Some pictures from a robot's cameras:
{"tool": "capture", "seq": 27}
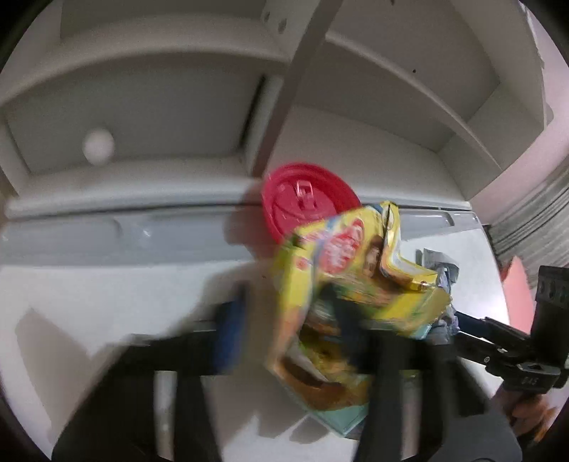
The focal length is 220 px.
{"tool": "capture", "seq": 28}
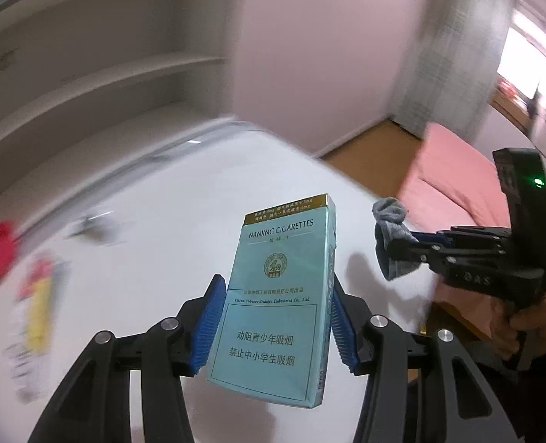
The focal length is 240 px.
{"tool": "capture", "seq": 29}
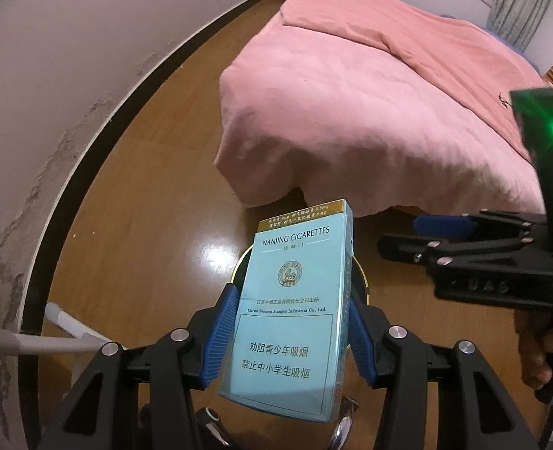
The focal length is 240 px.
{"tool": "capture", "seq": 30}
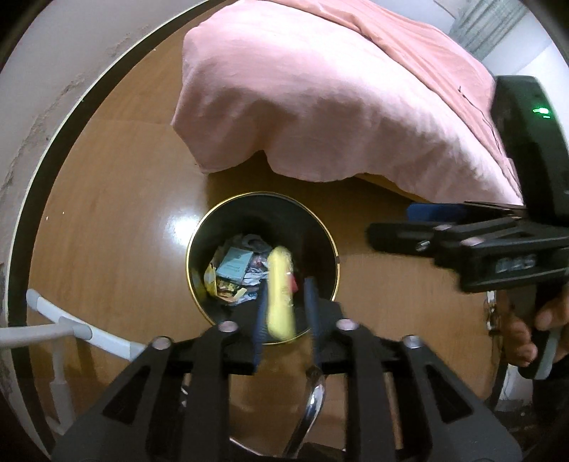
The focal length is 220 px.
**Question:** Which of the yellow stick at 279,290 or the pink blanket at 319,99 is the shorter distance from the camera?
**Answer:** the yellow stick

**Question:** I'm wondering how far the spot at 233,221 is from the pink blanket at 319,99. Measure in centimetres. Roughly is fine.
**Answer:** 27 cm

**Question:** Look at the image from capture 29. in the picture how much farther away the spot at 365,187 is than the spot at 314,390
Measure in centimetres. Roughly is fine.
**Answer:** 33 cm

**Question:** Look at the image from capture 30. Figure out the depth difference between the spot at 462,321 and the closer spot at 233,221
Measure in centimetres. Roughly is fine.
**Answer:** 34 cm

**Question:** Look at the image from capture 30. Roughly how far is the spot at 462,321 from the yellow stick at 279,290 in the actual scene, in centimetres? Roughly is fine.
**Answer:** 118 cm

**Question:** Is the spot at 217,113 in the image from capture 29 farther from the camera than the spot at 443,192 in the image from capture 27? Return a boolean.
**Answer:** true

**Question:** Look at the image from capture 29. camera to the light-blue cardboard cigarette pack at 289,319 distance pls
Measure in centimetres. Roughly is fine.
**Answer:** 10 cm

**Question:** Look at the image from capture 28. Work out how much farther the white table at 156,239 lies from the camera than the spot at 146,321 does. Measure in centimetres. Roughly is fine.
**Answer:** 6 cm

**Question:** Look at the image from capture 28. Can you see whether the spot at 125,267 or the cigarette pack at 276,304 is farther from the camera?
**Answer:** the spot at 125,267

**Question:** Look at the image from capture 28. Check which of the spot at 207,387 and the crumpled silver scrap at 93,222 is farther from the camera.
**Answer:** the crumpled silver scrap at 93,222

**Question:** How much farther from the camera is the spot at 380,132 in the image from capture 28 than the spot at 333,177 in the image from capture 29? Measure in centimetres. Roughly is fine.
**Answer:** 181 cm

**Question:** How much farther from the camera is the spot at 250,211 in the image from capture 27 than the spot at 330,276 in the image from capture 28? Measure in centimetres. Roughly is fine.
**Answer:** 6 cm

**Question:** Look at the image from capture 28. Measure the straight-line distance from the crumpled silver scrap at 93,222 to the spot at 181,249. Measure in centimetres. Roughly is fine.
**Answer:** 13 cm

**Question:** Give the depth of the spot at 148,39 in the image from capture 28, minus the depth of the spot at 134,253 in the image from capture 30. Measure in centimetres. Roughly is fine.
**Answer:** -17 cm

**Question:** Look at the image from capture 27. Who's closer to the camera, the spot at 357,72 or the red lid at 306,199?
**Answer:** the red lid at 306,199

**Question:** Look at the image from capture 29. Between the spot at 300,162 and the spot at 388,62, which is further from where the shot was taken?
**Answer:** the spot at 388,62

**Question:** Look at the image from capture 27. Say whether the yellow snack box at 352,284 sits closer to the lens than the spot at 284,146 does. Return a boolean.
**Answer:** true

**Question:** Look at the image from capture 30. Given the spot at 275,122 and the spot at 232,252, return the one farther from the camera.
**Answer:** the spot at 232,252

